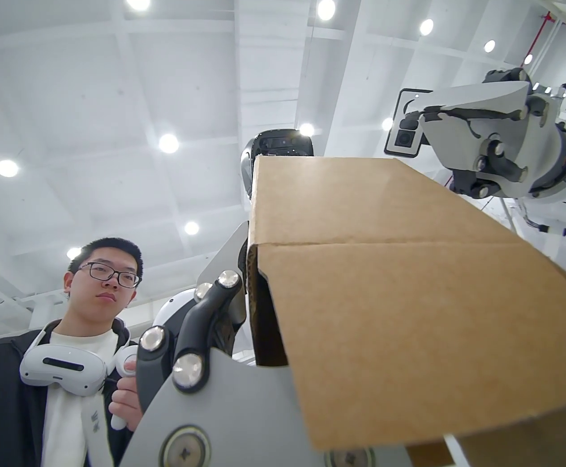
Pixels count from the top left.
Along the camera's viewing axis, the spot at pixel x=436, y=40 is 11.6 ft out.
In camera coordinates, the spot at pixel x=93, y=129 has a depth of 9.7 ft.
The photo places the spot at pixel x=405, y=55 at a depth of 11.7 ft.
